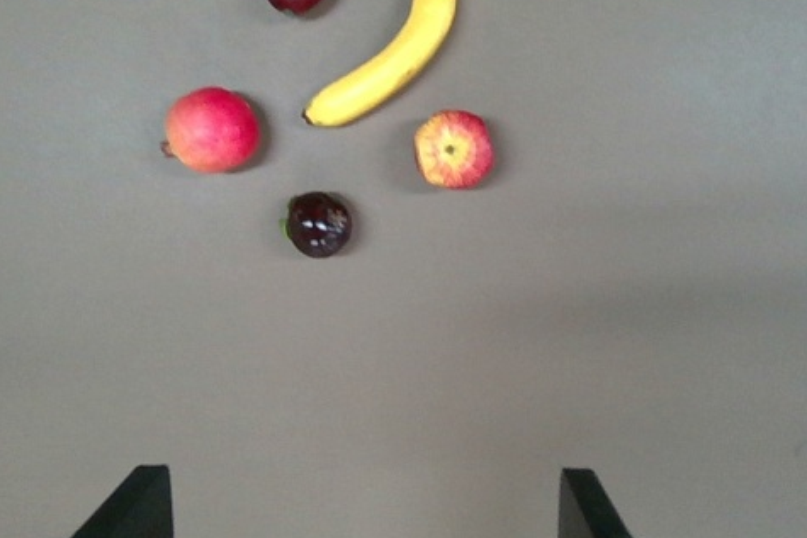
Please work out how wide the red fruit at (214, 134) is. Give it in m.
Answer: 0.080
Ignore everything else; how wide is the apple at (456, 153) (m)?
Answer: 0.067
